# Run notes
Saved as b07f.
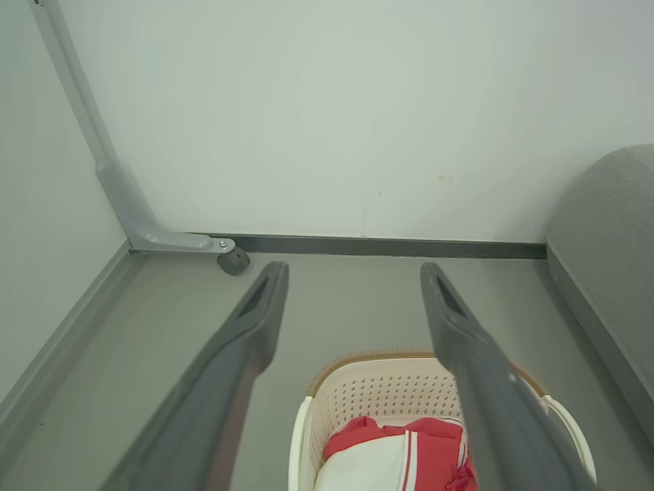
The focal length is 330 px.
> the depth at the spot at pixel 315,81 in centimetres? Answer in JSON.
{"value_cm": 53.9}
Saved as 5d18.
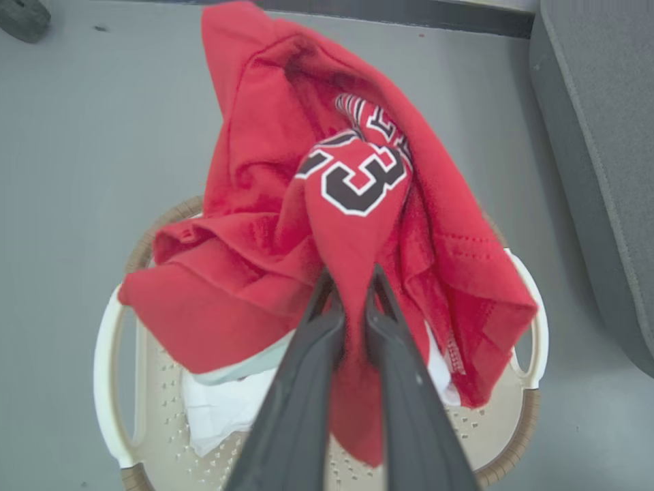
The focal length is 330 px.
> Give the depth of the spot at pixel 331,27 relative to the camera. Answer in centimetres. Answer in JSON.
{"value_cm": 47.1}
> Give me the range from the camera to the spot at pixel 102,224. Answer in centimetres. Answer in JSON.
{"value_cm": 35.6}
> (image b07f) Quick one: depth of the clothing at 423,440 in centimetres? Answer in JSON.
{"value_cm": 39.6}
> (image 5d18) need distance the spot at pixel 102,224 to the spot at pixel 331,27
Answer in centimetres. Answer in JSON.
{"value_cm": 39.1}
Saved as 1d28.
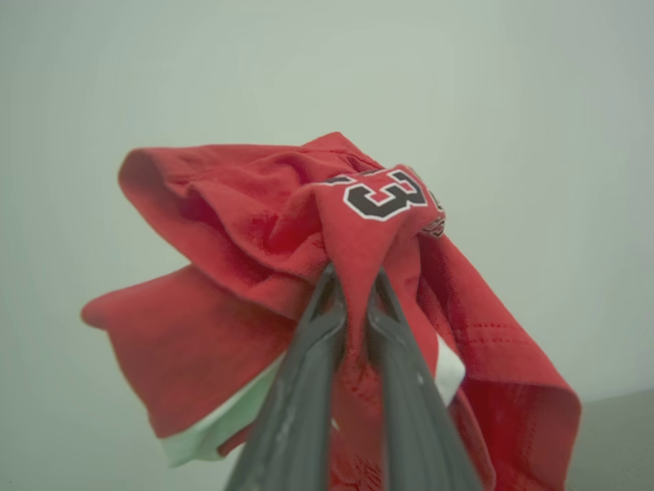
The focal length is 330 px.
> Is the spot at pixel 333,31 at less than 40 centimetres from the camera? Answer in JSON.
{"value": false}
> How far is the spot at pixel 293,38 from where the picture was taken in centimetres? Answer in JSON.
{"value_cm": 56.4}
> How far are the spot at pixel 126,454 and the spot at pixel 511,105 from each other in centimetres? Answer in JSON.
{"value_cm": 93.6}
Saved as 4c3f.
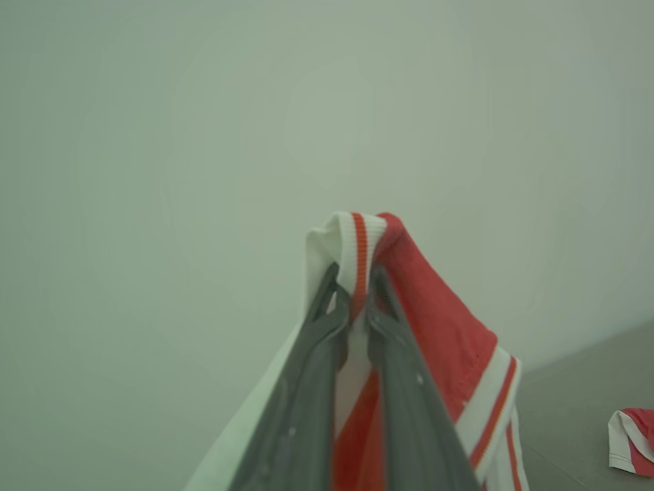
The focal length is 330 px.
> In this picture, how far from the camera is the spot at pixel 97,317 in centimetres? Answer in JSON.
{"value_cm": 49.2}
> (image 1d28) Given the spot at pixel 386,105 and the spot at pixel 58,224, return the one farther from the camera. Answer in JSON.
{"value": "spot at pixel 386,105"}
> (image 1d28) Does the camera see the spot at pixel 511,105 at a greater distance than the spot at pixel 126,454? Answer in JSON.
{"value": true}
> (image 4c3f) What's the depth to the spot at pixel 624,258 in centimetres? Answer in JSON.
{"value_cm": 81.1}
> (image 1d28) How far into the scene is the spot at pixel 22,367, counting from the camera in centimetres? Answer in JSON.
{"value_cm": 50.1}
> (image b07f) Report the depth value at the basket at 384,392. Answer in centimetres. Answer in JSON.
{"value_cm": 44.5}
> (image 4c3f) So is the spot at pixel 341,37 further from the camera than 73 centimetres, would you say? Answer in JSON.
{"value": false}
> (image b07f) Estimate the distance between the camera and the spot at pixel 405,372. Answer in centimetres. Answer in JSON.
{"value_cm": 42.5}
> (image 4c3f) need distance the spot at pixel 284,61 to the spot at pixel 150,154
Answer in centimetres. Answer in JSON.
{"value_cm": 25.8}
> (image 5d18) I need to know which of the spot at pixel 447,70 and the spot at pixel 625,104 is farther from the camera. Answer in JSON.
{"value": "spot at pixel 447,70"}
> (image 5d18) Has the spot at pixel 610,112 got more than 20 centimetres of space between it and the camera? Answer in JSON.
{"value": true}
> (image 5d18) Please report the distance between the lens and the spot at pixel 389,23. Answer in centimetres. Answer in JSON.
{"value_cm": 49.6}
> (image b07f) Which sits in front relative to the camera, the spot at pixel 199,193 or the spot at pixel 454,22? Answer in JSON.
{"value": "spot at pixel 454,22"}
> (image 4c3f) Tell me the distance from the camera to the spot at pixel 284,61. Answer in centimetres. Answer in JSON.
{"value_cm": 55.4}
